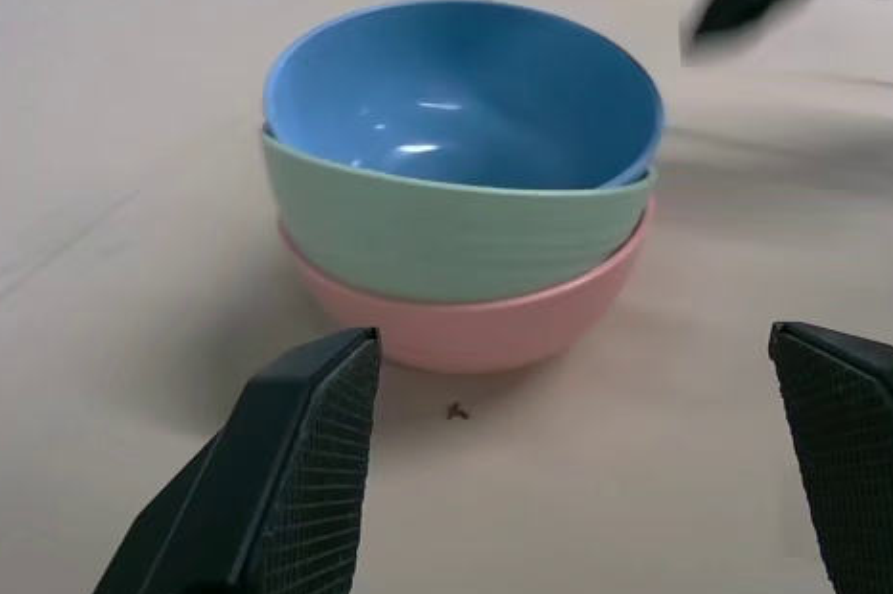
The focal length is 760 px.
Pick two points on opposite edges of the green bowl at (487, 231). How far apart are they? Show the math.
True size ~ 10.7 cm
Edge pixels: (278, 209), (621, 245)
Size in pixels = sqrt((621 - 278)**2 + (245 - 209)**2) = 345 px
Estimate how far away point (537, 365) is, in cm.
27.6
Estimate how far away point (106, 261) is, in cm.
33.9
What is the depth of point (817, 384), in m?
0.089
